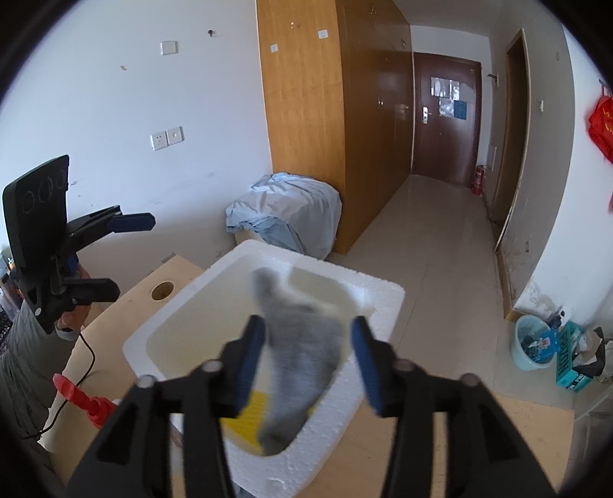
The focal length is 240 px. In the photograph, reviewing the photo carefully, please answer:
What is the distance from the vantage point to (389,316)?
16.1cm

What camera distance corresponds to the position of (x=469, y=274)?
1.459 m

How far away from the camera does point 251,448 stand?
94mm

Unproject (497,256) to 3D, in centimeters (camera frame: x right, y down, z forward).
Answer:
(165.7, -3.4, 156.0)

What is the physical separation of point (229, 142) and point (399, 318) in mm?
1459

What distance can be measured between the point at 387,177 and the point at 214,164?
1.707 metres

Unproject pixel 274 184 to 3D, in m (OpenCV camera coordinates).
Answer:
(-0.224, -0.510, 1.516)

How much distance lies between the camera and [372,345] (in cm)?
8.9

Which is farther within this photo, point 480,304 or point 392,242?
point 392,242

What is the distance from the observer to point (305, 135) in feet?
4.428

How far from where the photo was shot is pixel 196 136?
3.464ft

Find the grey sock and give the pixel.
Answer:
(301, 345)

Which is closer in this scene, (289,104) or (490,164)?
(289,104)

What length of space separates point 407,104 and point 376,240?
2.013m

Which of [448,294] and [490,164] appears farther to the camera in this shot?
[490,164]

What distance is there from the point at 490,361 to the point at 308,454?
135.5 centimetres

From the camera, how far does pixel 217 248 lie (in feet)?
4.748

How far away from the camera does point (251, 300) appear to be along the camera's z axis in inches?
9.81
